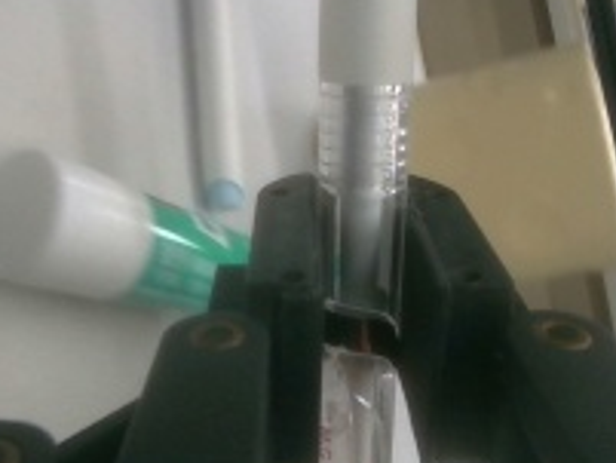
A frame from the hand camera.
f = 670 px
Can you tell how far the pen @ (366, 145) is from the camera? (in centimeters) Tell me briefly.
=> It's 8.7 cm away.
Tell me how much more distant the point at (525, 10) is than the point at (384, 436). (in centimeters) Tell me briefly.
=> The point at (525, 10) is 145.6 cm farther back.
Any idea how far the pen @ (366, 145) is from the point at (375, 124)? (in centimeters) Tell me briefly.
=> It comes to 0.3 cm.
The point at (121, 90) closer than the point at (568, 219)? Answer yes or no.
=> Yes
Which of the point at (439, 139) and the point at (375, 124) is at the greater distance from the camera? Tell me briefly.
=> The point at (439, 139) is deeper.
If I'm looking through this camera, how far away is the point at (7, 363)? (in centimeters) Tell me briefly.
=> It's roughly 13.5 cm from the lens.
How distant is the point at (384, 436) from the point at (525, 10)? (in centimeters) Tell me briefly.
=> It comes to 163.4 cm.
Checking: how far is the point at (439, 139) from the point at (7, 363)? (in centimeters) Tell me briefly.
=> Roughly 17.1 cm.
